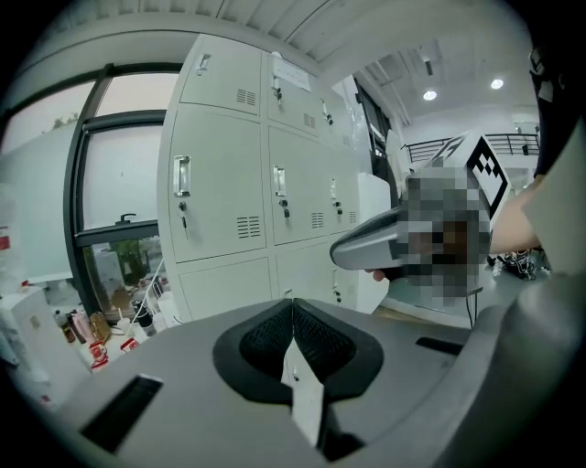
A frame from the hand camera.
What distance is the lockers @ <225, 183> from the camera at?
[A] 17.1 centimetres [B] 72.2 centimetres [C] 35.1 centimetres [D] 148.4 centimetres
C
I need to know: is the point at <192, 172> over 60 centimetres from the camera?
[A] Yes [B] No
B
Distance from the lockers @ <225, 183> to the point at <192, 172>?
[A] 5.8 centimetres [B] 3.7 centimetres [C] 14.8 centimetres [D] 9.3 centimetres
D
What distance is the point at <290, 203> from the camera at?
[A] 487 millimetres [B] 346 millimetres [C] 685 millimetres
A
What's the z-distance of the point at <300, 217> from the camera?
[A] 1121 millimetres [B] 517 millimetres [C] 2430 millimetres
B
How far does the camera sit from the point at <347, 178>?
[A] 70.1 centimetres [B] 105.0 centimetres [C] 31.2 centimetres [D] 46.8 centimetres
A
